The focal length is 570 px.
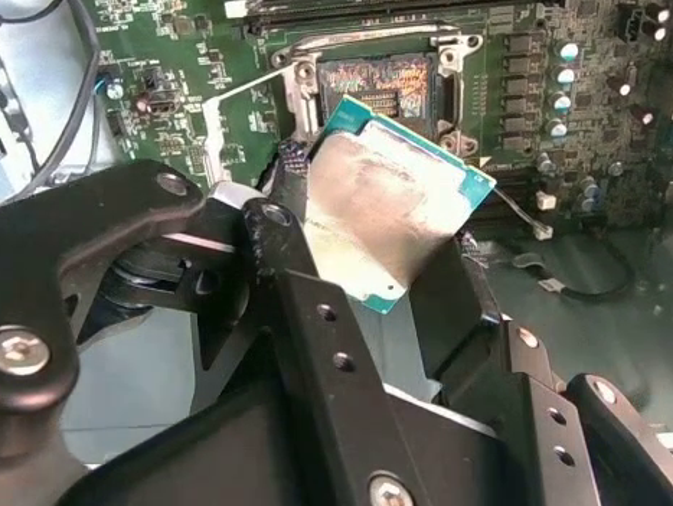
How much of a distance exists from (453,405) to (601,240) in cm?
24.9

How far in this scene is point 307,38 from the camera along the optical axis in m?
0.275

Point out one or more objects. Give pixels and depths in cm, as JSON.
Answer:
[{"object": "cpu", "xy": [385, 206], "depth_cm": 14.0}]

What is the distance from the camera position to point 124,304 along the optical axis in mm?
98

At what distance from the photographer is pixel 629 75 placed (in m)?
0.281

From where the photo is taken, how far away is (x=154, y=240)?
0.322 ft

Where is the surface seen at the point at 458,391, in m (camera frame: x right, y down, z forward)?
(0.025, 0.028, 0.116)

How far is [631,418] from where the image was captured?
0.106 metres

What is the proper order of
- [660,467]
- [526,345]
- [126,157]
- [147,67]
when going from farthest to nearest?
[126,157]
[147,67]
[526,345]
[660,467]

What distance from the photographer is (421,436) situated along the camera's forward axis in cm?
8.3

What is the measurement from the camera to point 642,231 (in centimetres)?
33.6

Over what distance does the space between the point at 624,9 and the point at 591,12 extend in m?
0.014

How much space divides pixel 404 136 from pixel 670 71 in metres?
0.206

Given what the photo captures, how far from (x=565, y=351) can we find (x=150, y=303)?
9.00 inches

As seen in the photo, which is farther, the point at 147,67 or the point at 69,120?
the point at 147,67

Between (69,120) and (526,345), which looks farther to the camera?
(69,120)

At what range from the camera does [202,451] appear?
6.4cm

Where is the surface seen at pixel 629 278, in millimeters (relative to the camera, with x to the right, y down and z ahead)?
(156, 14, 303)
